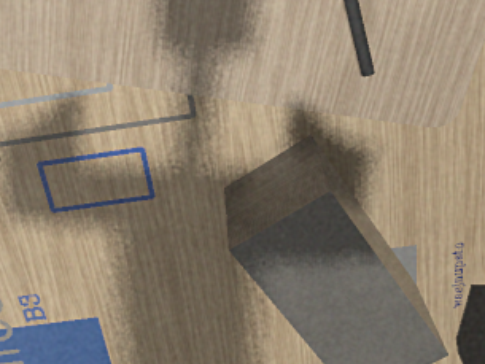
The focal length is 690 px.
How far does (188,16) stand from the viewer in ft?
1.132

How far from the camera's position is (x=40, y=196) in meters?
0.389

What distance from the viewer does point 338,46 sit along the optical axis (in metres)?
0.358

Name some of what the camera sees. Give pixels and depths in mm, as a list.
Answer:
- block (329, 271): 348 mm

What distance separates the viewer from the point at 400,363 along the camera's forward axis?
1.246 ft

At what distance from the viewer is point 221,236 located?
40.9cm
